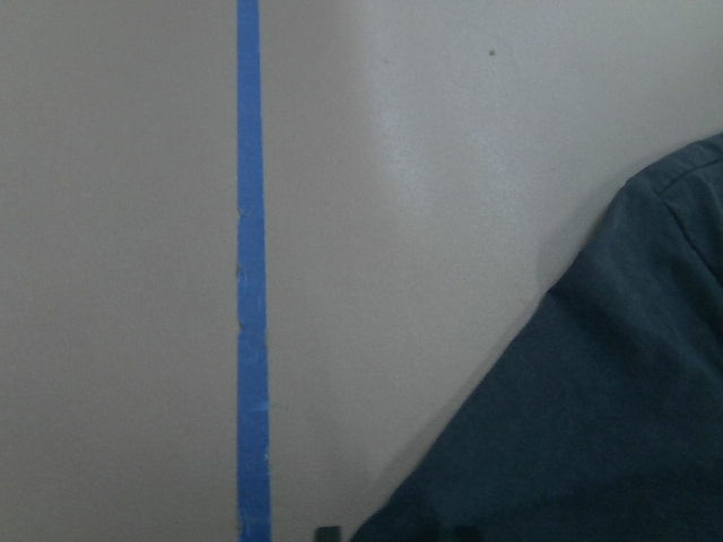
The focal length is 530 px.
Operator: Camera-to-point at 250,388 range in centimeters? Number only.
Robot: 17.4
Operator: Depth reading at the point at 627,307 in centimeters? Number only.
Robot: 21.3
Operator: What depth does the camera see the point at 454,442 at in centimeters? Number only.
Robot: 18.0
